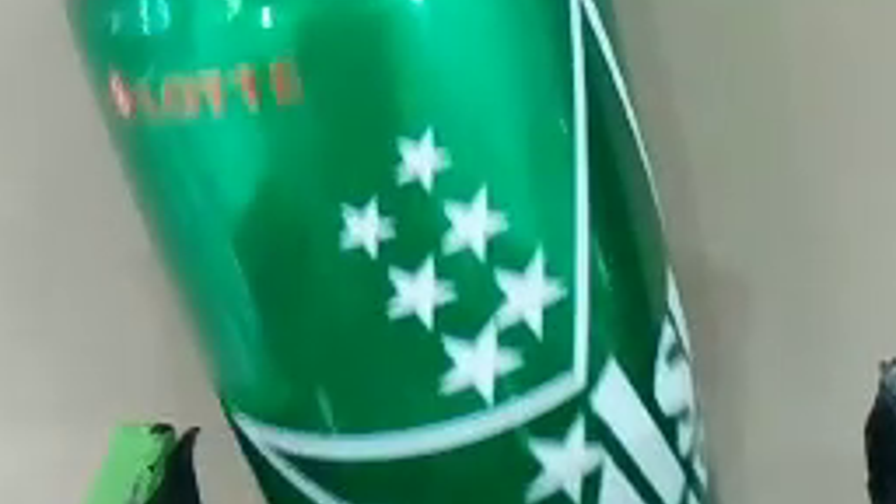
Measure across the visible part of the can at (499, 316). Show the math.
Real size ≈ 4.8 cm
Edge pixels: (217, 387), (672, 273)
Size in the image = √((672 - 217)² + (387 - 273)²) = 469 px
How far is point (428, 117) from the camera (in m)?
0.108
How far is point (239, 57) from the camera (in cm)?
10.5
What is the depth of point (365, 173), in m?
0.108
